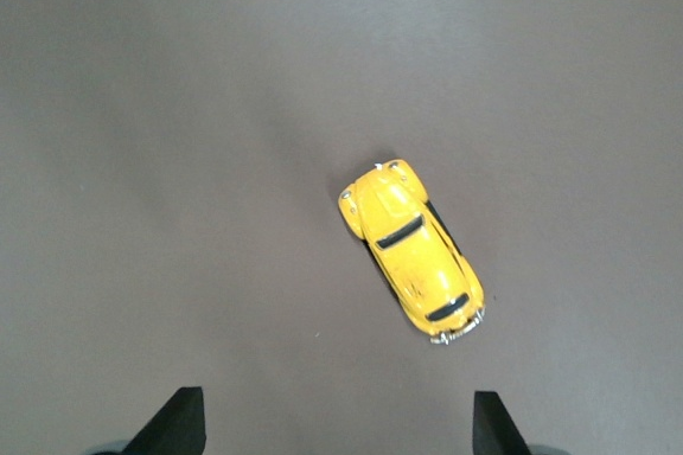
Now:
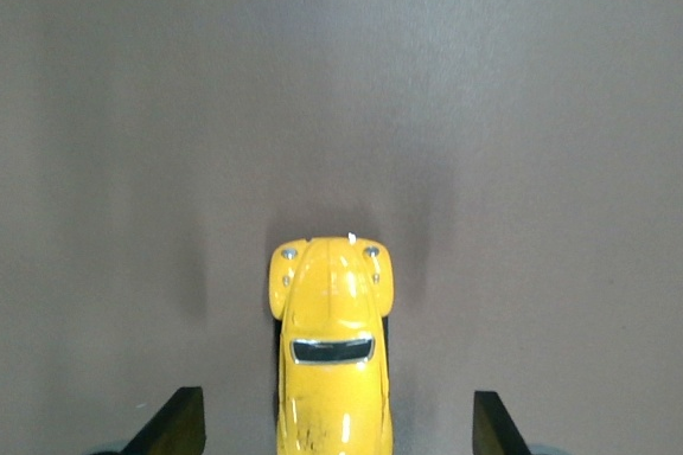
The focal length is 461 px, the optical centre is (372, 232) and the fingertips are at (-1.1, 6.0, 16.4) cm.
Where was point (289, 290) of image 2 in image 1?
[358, 215]
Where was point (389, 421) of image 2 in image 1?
[463, 260]
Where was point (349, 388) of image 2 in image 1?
[421, 248]
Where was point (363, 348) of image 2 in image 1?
[418, 222]
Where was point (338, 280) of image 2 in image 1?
[383, 195]
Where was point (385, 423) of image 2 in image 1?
[460, 261]
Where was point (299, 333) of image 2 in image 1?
[377, 235]
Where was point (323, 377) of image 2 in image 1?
[403, 250]
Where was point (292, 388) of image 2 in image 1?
[389, 266]
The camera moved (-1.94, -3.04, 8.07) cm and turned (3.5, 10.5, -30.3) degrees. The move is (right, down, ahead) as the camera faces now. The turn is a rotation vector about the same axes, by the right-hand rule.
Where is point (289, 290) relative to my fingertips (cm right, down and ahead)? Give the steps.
In image 1: (358, 215)
Lens distortion: small
Without the rotation = (358, 215) rotated by (-3.5, -10.5, 30.3) degrees = (279, 215)
Shift in y = 215 − 290 = -75 px
Pixels from centre = 215 − 232 = -17 px
Depth = (focal length × move down − pixels from centre × move ahead) ÷ shift = (461 × (-3.04) − (-17) × 8.07) ÷ (-75) = (-1401.44 − (-137.19)) ÷ (-75) = -1264.25 ÷ (-75) = 16.9 cm
Right of the camera = (x − centre x) × depth ÷ focal length = (289 − 372) × 16.9 ÷ 461 = -3.0 cm
Down from the camera = (y − centre y) × depth ÷ focal length = (290 − 232) × 16.9 ÷ 461 = 2.1 cm
Offset = (right, down, depth) − fingertips = (-3.0, 2.1, 16.9) − (-1.1, 6.0, 16.4) = (-1.9, -3.9, 0.5) cm
Would closing now pinch that exact spot? no
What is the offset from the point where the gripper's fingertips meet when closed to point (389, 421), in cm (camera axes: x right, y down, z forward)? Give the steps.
In image 1: (463, 260)
Lens distortion: small
Without the rotation = (463, 260) rotated by (-3.5, -10.5, 30.3) degrees = (348, 307)
Shift in y = 307 − 421 = -114 px
Pixels from centre = 307 − 232 = 75 px
Depth = (focal length × move down − pixels from centre × move ahead) ÷ shift = (461 × (-3.04) − 75 × 8.07) ÷ (-114) = (-1401.44 − 605.25) ÷ (-114) = -2006.69 ÷ (-114) = 17.6 cm
Right of the camera = (x − centre x) × depth ÷ focal length = (389 − 372) × 17.6 ÷ 461 = 0.6 cm
Down from the camera = (y − centre y) × depth ÷ focal length = (421 − 232) × 17.6 ÷ 461 = 7.2 cm
Offset = (right, down, depth) − fingertips = (0.6, 7.2, 17.6) − (-1.1, 6.0, 16.4) = (1.7, 1.2, 1.2) cm
Would closing now pinch that exact spot? maybe
